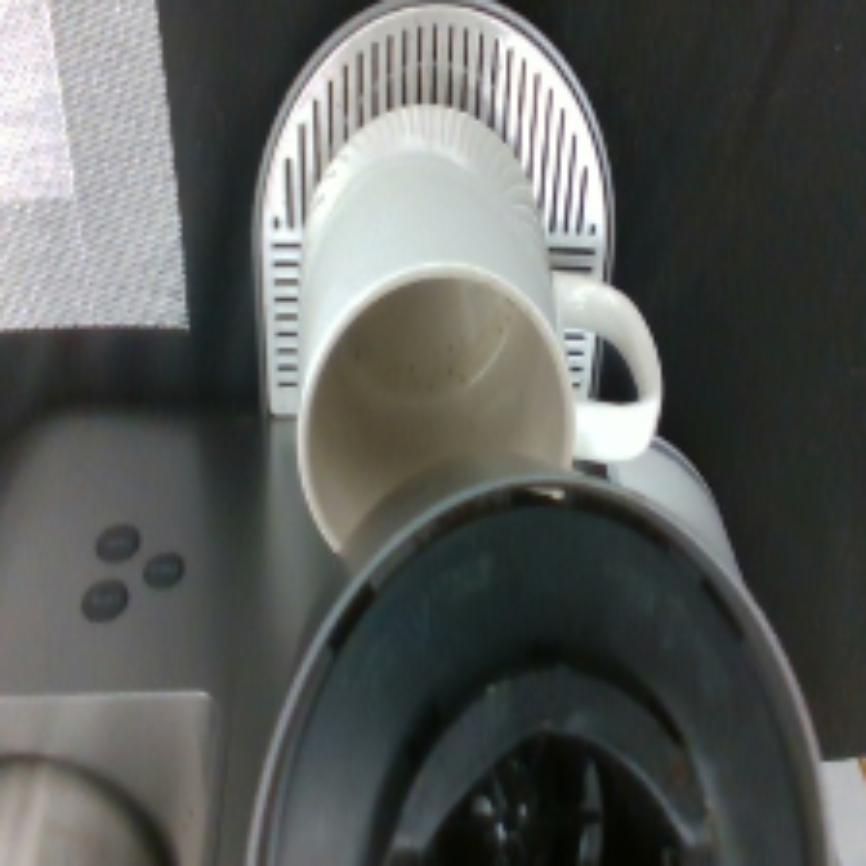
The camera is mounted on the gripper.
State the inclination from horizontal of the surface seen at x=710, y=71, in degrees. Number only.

0

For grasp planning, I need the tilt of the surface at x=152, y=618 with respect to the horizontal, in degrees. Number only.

89

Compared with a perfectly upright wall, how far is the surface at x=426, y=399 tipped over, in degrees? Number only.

40

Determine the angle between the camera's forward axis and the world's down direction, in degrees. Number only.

34

